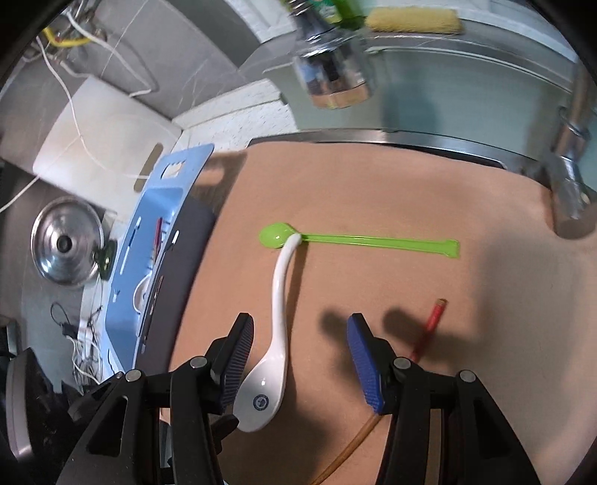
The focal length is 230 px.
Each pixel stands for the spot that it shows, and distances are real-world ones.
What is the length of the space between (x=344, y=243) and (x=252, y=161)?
0.575 ft

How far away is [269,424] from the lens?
16.3 cm

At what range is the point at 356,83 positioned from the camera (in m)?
0.11

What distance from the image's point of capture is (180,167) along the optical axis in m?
0.26

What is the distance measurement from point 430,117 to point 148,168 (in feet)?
1.97

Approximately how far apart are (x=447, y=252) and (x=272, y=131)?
0.981 ft

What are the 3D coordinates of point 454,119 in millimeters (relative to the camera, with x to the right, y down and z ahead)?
(159, -144, 164)

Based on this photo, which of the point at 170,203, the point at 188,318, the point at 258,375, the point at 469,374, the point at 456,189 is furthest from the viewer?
the point at 170,203

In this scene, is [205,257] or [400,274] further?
[205,257]

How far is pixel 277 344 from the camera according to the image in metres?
0.17

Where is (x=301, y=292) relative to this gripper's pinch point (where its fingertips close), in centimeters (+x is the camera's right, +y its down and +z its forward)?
(0.0, -1.0, 5.6)

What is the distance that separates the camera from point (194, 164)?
0.790 feet

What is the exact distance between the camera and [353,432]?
0.13 m

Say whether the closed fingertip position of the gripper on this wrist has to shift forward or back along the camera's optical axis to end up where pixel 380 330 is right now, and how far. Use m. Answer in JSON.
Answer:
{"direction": "forward", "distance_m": 0.020}

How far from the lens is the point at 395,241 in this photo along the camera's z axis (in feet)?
0.52

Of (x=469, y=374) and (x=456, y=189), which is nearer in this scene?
(x=469, y=374)

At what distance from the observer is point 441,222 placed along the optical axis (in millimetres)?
147

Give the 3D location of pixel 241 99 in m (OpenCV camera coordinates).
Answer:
(-0.112, -0.307, 0.355)

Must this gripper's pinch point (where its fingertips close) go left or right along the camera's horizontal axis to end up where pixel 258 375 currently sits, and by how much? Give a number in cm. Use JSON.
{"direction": "left", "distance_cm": 3.5}

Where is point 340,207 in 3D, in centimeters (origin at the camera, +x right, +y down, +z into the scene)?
(3.4, -4.3, 19.0)

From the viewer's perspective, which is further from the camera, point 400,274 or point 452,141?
point 452,141

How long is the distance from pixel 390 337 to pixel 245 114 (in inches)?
17.26

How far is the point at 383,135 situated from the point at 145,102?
0.59 metres

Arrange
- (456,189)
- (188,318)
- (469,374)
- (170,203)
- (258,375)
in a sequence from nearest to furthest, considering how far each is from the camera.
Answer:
(469,374) < (456,189) < (258,375) < (188,318) < (170,203)

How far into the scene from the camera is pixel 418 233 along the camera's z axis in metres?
0.15

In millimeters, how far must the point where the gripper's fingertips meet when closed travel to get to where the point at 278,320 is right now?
54

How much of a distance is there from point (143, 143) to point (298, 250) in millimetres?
540
